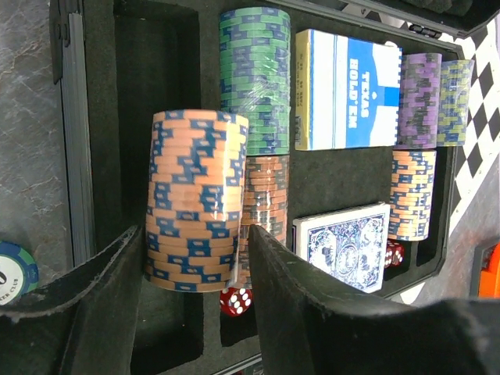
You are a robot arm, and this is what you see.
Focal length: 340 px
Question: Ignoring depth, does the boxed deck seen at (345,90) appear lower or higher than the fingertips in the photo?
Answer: higher

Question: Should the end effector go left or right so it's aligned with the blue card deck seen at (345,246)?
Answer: right

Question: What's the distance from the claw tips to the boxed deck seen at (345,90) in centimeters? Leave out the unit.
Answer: 13

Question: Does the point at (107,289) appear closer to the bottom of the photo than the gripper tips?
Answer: yes

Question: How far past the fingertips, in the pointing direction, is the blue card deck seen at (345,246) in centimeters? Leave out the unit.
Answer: 3

